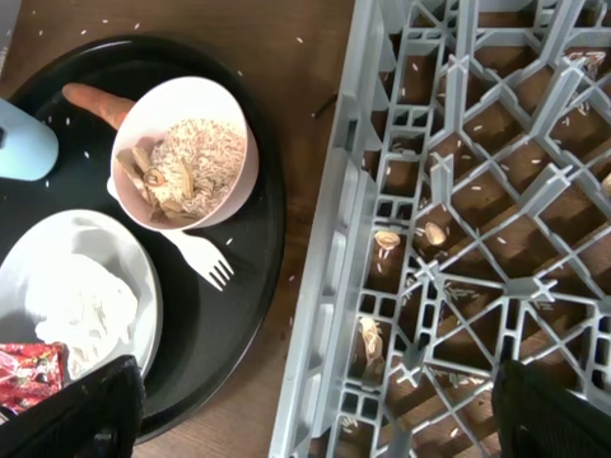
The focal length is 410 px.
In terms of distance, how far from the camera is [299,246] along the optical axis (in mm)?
322

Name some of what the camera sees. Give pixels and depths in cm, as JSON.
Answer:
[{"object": "round black tray", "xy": [252, 318], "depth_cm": 31.9}]

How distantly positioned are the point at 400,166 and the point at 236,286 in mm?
157

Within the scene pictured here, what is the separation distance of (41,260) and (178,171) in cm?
17.7

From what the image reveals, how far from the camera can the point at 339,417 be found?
10.99 inches

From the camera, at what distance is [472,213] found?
28.5cm

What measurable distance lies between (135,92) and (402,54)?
25.1cm

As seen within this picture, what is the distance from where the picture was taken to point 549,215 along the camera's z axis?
269 mm

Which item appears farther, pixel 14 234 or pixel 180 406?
pixel 14 234

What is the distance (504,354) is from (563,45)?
199 millimetres

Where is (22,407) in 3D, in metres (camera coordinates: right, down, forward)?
(-0.241, 0.152, 0.352)

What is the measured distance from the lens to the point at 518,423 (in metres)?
0.08

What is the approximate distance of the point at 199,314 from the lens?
1.102ft

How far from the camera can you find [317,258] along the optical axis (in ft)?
0.70

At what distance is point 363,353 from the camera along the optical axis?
29.2cm

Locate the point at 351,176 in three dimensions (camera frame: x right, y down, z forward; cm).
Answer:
(2.8, -3.2, 25.0)
